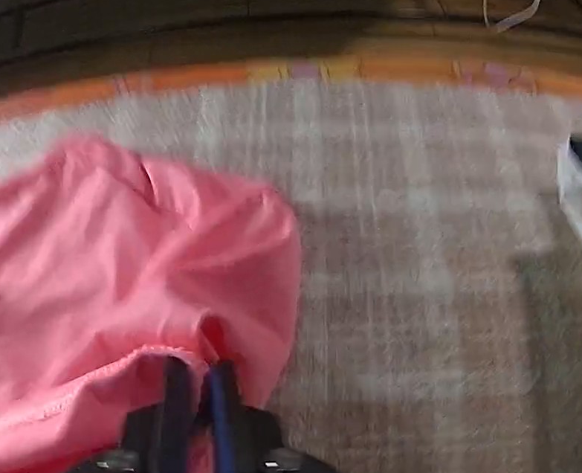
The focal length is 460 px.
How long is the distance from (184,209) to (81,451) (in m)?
0.102

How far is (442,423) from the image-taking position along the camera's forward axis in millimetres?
146

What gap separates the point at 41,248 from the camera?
17.8 cm

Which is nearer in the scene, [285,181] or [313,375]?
[313,375]

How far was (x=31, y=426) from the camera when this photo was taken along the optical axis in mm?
113

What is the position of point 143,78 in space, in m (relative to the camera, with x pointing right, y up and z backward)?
(-0.081, 0.092, -0.242)

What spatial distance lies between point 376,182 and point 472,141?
0.058 metres

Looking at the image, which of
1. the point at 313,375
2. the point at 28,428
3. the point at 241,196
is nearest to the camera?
the point at 28,428

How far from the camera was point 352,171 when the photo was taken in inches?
7.89

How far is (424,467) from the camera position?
0.138 metres

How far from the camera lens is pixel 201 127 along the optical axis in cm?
21.8

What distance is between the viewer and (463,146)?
207mm

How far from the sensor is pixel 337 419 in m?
0.148

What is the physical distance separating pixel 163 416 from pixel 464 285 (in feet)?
0.413

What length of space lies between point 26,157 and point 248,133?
0.123 m

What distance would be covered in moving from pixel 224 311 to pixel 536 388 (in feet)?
0.398

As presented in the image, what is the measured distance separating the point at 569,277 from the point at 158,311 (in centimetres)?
16.7

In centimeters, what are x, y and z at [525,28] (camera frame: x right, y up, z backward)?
(50.5, 41.6, -78.6)

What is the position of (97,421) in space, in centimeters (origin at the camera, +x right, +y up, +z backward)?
(-5.4, -5.4, -11.6)

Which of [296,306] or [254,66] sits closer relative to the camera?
[296,306]

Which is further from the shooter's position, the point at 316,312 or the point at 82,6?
the point at 82,6

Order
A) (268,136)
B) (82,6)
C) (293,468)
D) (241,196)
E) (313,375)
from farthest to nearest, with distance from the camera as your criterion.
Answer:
(82,6) > (268,136) > (241,196) > (313,375) > (293,468)

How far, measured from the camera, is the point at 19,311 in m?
0.162
